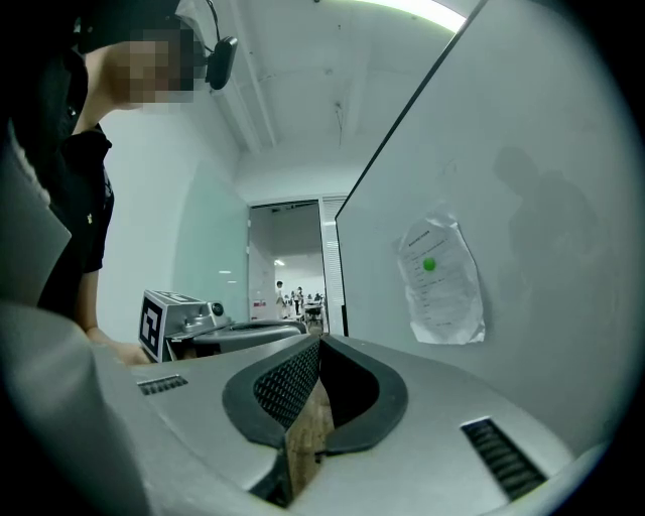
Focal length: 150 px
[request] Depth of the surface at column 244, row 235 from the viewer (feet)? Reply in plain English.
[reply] Approximately 5 ft.
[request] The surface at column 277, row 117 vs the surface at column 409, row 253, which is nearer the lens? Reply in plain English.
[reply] The surface at column 409, row 253, I think.
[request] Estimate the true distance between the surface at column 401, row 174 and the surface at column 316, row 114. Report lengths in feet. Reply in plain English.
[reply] About 8 ft apart.
